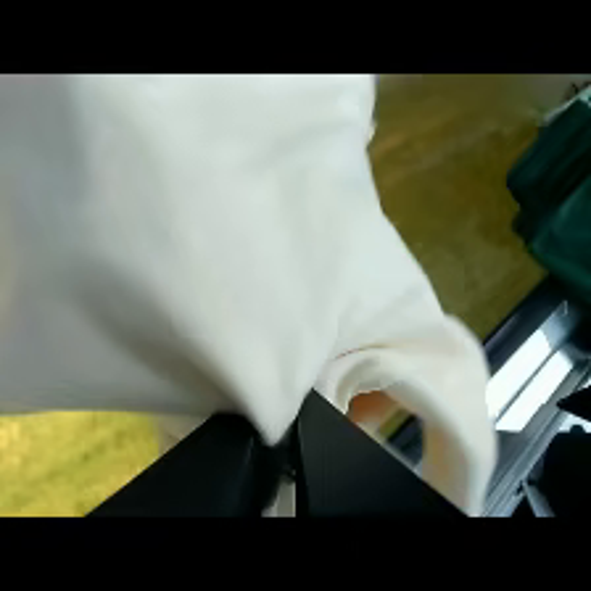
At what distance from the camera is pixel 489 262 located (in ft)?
2.393

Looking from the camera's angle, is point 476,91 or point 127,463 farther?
point 476,91

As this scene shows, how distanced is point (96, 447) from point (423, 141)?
0.468 meters

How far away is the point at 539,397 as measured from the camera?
72.5 cm

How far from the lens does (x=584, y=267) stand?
755 mm

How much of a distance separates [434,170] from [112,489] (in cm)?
46.9

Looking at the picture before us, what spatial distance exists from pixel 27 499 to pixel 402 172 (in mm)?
466

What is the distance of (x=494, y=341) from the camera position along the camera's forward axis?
71.3cm

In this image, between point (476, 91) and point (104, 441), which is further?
point (476, 91)

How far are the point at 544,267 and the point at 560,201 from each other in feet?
0.287

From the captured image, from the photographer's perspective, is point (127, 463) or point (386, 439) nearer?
point (127, 463)

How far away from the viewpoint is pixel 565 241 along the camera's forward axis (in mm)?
737

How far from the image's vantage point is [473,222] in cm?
71.8

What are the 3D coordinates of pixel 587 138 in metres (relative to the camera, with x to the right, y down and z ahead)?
(0.367, -0.198, 0.748)

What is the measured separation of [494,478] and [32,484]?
455mm

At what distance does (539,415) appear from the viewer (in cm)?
71.5

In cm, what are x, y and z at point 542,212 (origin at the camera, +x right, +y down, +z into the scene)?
(30.5, -10.7, 72.4)

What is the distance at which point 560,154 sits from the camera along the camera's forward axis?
746 millimetres

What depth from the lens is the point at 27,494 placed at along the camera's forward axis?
39.9 centimetres

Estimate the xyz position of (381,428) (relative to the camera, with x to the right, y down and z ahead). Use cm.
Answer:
(10.0, 11.7, 60.2)

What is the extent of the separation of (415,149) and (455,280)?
0.487 ft
